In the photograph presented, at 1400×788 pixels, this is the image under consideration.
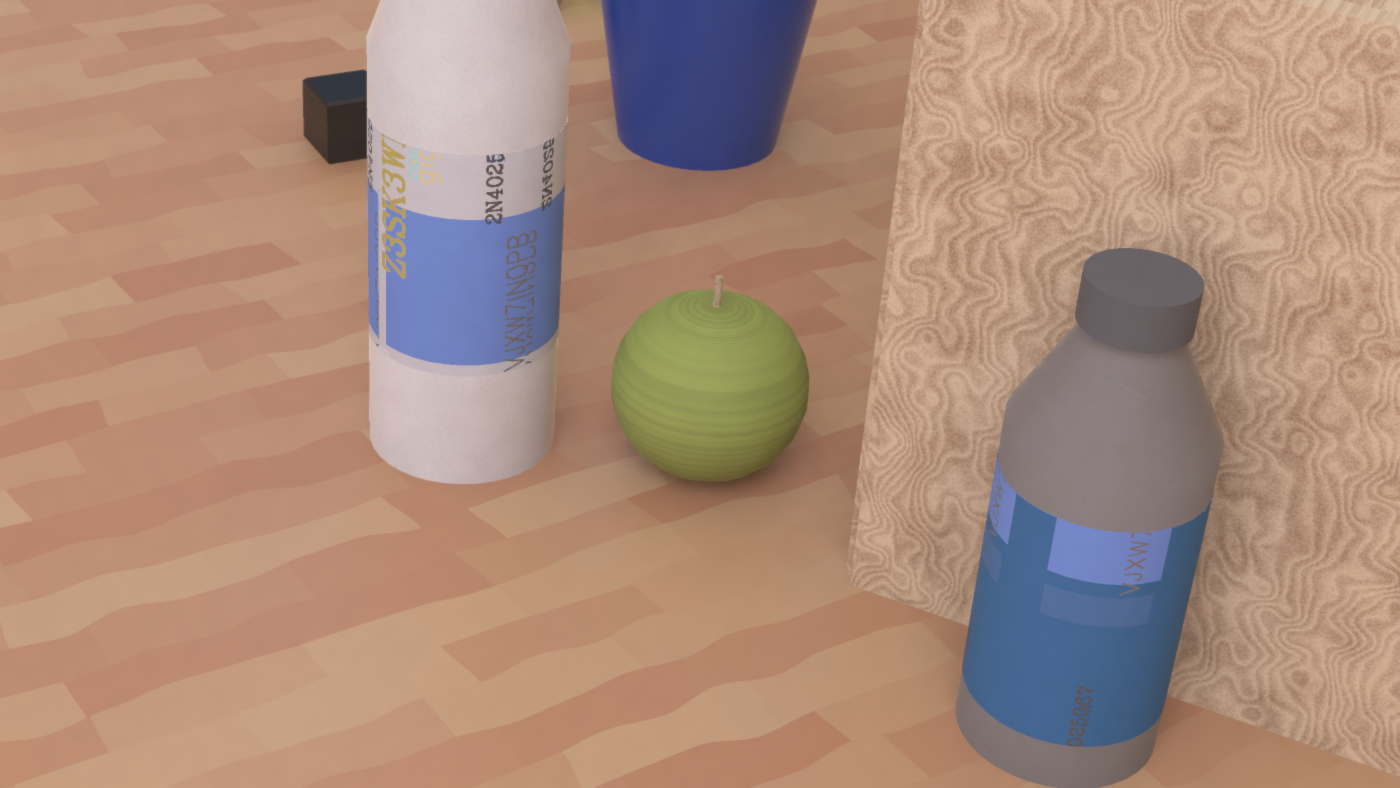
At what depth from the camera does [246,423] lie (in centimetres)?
73.1

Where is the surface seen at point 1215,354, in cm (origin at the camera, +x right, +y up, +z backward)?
(13.5, 1.0, -58.9)

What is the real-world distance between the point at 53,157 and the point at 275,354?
0.176 metres

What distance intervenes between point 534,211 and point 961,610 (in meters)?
0.174

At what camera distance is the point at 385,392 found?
704 mm

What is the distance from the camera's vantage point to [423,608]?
655 millimetres

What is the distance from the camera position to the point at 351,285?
0.813m

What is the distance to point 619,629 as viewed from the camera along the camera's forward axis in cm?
65.3

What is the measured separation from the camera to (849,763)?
2.000ft

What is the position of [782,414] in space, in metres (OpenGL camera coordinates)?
(0.026, -0.006, -0.696)

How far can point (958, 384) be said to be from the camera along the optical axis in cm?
62.9

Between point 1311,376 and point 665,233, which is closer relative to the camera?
point 1311,376

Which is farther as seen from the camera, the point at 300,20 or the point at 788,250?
the point at 300,20

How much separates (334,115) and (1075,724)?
0.425m

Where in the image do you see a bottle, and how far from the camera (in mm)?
(1093,533), 564 mm

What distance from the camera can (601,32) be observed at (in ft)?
3.370

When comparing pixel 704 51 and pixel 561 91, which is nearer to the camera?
pixel 561 91

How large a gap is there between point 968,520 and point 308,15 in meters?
0.497
